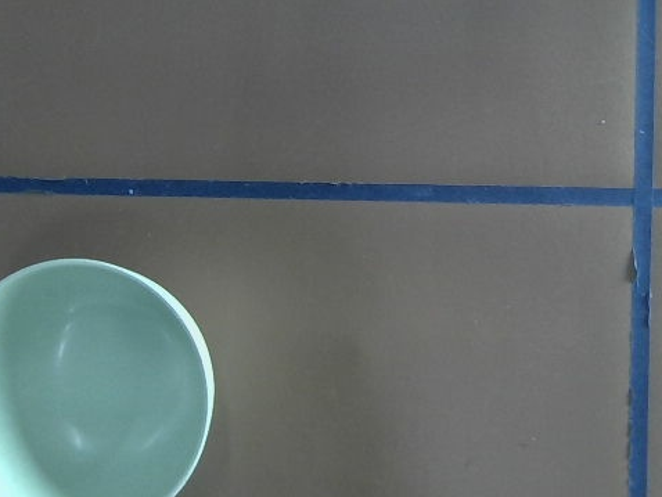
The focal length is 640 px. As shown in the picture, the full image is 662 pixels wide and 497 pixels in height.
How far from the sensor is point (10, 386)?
36.3cm

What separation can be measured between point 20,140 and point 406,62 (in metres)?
0.229

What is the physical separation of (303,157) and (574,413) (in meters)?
0.208

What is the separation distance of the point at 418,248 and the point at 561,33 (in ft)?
0.472

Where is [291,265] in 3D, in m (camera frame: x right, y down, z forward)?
(-0.022, 0.009, 0.367)

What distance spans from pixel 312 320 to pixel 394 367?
5.3 centimetres

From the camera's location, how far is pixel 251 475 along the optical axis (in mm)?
375

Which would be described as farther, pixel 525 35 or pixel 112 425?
pixel 112 425

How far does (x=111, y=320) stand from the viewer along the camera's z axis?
0.371 meters

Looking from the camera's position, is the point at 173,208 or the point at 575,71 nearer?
the point at 575,71

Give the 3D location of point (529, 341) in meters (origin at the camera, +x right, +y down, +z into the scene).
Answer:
(0.111, 0.052, 0.355)

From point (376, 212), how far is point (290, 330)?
0.272ft

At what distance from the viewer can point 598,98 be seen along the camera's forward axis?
34.5 cm

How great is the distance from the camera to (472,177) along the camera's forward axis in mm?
354

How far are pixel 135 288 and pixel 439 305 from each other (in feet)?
0.545

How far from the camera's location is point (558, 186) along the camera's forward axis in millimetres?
349

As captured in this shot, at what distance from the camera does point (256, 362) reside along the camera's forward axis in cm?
37.2

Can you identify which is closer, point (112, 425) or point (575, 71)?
point (575, 71)

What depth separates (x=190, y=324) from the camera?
0.330 metres

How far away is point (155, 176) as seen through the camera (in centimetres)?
37.4

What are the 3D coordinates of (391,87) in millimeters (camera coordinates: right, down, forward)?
(34, -91, 357)
